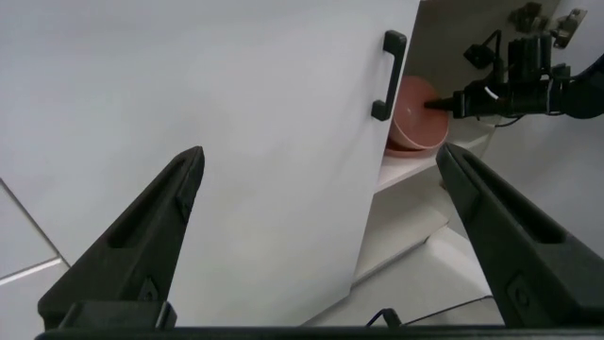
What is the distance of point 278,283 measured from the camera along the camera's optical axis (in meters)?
0.467

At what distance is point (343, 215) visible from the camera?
467 mm

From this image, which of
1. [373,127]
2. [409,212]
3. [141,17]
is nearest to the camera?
[141,17]

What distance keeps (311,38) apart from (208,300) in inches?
12.83

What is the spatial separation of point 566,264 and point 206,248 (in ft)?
1.014

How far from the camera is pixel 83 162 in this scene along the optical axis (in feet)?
0.687

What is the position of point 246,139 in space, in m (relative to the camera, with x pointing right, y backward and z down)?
(-0.050, -0.276, -0.033)

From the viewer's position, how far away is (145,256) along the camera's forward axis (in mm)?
79

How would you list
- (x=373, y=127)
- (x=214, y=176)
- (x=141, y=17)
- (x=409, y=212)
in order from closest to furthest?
(x=141, y=17) < (x=214, y=176) < (x=373, y=127) < (x=409, y=212)

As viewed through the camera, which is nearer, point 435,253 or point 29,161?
point 29,161

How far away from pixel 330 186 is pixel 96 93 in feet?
0.899

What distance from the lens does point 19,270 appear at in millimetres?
229

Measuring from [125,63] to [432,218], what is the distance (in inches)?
33.50

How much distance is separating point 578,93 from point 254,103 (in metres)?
0.474

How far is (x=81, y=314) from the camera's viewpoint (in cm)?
6.2

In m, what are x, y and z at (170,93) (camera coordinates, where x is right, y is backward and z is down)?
(-0.093, -0.215, -0.058)

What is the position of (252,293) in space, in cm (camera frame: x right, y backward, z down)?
(-7.2, -43.8, 16.6)

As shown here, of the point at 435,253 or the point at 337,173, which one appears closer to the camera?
the point at 337,173

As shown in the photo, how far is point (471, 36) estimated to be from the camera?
0.655 m

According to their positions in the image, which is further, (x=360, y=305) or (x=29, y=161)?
(x=360, y=305)

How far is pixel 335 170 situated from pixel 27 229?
0.293 meters

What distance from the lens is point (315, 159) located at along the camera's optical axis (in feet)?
1.143

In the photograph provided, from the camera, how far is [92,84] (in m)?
0.186
